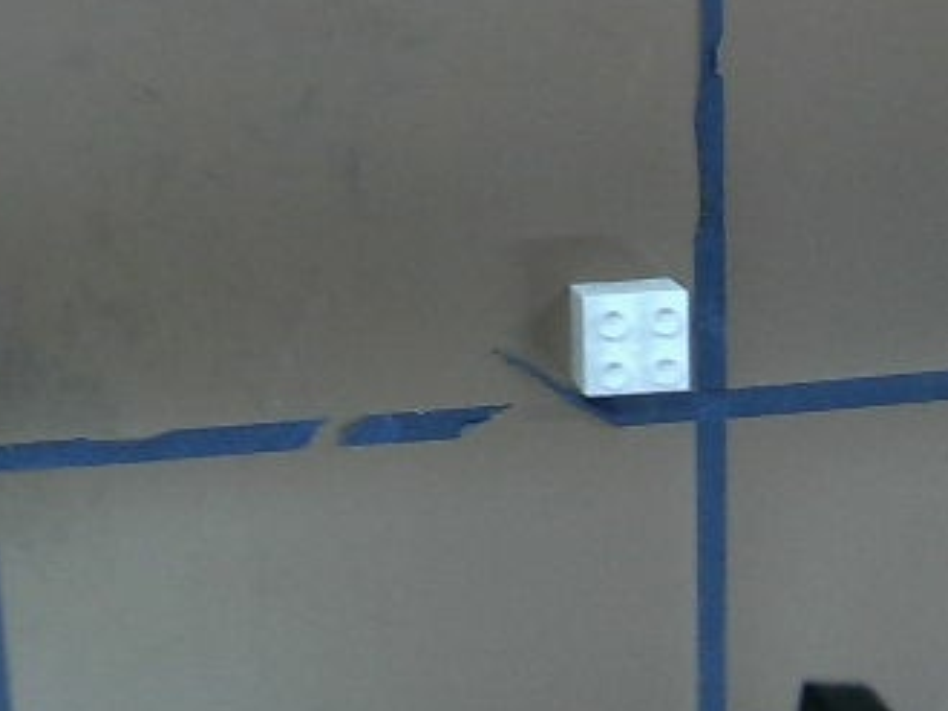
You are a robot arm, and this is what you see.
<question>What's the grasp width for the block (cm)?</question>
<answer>Approx. 3.6 cm.</answer>
